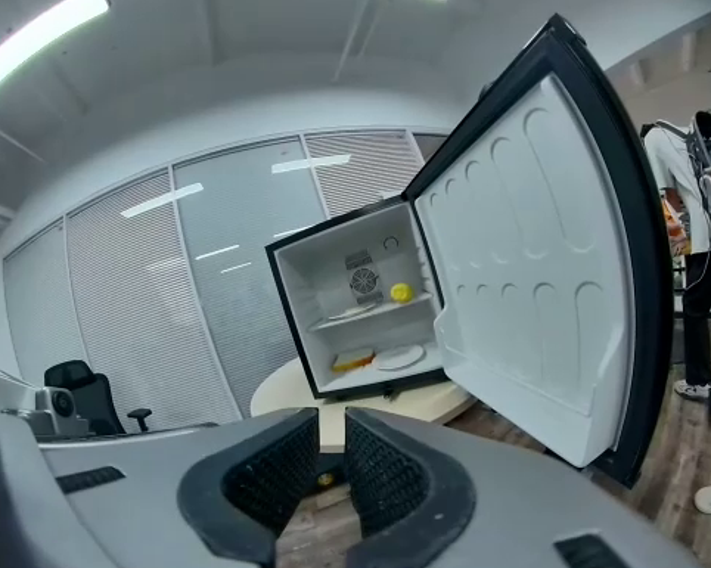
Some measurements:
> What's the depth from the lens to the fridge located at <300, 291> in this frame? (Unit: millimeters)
The fridge located at <300, 291> sits about 629 mm away.
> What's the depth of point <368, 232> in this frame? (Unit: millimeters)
Point <368, 232> sits about 669 mm away.
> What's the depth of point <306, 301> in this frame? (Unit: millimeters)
Point <306, 301> sits about 652 mm away.
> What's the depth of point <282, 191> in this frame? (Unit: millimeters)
Point <282, 191> sits about 1594 mm away.
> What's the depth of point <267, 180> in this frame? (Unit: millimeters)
Point <267, 180> sits about 1564 mm away.
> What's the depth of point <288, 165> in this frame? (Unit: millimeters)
Point <288, 165> sits about 1630 mm away.
